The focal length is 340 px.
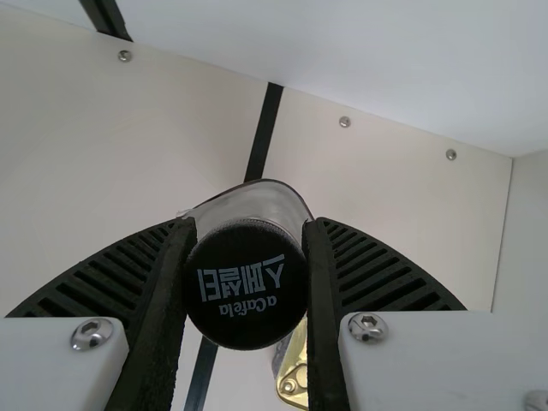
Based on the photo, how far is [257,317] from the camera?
96 mm

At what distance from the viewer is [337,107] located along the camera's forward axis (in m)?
0.40

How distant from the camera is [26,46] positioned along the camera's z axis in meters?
0.35

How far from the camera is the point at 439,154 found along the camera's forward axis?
40.8 cm

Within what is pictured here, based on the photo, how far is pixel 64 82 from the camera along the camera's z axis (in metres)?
0.35

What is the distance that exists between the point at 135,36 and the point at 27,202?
0.673ft

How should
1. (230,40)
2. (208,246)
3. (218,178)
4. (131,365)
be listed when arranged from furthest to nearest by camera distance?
(218,178) > (230,40) > (208,246) > (131,365)

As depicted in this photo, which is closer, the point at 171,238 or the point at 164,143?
the point at 171,238

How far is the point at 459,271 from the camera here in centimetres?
39.5

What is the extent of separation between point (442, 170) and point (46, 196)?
441mm

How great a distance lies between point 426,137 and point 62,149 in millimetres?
410

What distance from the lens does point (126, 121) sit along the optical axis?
35.8 centimetres

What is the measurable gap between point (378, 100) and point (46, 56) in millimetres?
360

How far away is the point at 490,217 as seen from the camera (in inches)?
16.11

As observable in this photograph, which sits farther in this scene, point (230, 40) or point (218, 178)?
point (218, 178)

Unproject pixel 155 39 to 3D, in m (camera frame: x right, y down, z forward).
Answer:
(-0.127, -0.176, 0.355)

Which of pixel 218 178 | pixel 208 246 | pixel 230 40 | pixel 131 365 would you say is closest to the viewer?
pixel 131 365

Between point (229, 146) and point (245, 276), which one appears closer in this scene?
point (245, 276)

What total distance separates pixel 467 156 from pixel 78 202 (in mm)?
448

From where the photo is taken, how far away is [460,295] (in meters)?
0.39

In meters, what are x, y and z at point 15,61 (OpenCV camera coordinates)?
(-0.271, -0.151, 0.349)

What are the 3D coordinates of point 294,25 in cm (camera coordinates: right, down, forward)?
(1.6, -15.2, 28.3)

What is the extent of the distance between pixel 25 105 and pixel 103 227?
0.15m
